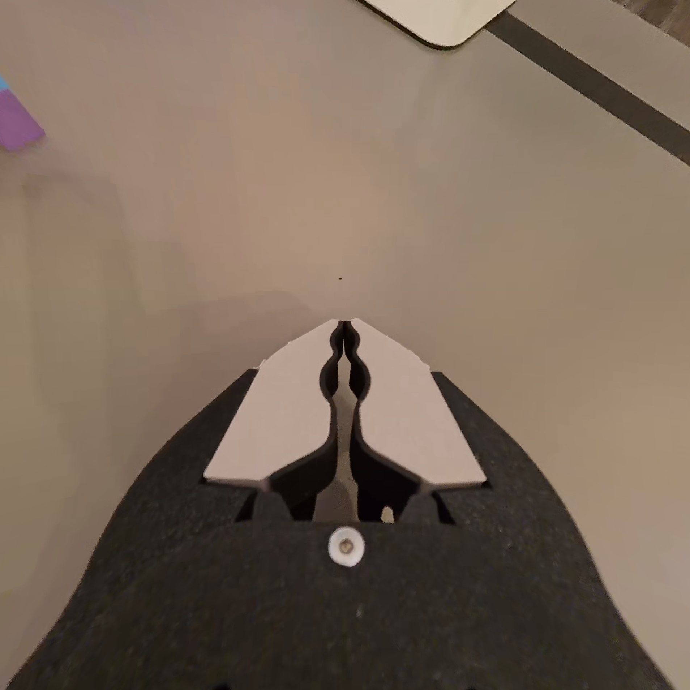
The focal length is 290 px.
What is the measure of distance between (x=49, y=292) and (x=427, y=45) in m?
0.362

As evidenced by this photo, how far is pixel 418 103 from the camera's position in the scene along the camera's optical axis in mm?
246

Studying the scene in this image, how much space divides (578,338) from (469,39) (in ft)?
0.999

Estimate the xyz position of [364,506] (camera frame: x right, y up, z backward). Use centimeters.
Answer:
(1.0, -8.2, -14.7)

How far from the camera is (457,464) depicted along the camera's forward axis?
67 mm

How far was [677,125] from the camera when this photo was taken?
0.281m

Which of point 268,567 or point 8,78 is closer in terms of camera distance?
point 268,567

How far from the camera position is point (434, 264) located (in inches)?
7.82

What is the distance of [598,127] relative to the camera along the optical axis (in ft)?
0.872

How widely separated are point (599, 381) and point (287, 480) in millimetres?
214

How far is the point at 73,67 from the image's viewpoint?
21.1 cm

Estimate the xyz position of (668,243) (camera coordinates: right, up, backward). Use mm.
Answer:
(256, 80, -231)

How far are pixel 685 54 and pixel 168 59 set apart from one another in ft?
1.733

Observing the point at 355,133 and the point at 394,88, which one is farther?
the point at 394,88

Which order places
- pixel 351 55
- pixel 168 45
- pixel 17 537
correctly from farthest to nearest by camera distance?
pixel 351 55 > pixel 168 45 > pixel 17 537

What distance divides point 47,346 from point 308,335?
147mm

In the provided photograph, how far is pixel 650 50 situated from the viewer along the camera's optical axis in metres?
0.316

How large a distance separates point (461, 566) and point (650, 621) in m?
0.198

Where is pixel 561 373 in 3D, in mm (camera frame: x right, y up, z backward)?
(138, -19, -185)

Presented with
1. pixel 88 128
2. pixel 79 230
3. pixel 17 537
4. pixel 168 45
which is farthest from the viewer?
pixel 168 45

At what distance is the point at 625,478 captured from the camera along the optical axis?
0.168 m

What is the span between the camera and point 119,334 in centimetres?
15.9

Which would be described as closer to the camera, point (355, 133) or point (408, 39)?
point (355, 133)
